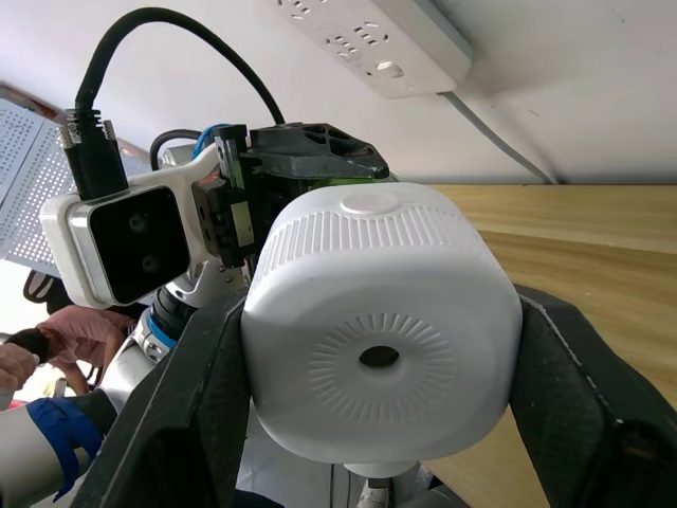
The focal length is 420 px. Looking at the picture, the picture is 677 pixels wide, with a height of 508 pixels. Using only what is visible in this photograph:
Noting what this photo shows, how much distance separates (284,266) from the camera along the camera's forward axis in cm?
7.9

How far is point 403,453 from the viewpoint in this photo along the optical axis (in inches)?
3.72

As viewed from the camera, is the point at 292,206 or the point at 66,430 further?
the point at 66,430

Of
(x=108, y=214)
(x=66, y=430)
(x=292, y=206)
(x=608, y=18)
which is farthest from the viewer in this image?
(x=66, y=430)

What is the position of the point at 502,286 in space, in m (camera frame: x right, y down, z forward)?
(0.031, 0.006, 0.079)

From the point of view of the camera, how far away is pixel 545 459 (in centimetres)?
7.4

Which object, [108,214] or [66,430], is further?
[66,430]

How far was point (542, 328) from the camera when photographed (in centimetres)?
7.7

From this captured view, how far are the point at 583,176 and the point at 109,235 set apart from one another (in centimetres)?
38.4

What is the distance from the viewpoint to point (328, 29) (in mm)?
259

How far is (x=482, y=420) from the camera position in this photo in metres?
0.091

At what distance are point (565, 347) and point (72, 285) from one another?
0.153 m

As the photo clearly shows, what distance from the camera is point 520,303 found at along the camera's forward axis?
0.087m

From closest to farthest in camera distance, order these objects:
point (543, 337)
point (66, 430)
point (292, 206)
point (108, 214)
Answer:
point (543, 337) → point (292, 206) → point (108, 214) → point (66, 430)

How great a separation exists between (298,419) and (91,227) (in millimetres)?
99

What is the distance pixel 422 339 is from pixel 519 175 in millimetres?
381

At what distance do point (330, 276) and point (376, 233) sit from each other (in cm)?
1.3

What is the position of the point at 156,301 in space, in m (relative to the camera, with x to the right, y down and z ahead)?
(-0.134, 0.036, 0.302)

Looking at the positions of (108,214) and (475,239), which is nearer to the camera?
(475,239)

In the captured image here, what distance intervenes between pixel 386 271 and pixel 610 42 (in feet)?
0.790

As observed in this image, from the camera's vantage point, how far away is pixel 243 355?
0.276 feet

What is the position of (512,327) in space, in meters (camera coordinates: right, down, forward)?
(0.034, 0.015, 0.081)

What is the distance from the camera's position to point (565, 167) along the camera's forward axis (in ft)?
1.221
